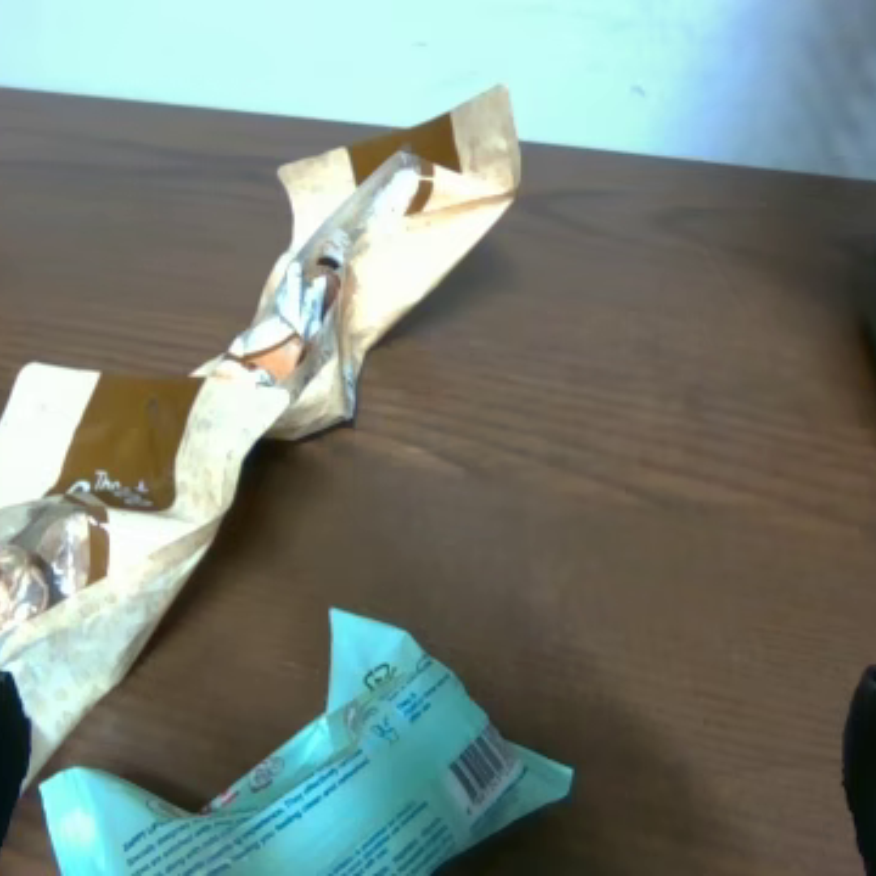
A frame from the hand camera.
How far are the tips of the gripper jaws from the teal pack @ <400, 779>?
roughly 0.106m

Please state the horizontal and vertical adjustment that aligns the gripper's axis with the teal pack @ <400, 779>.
right: 0.002m and down: 0.085m

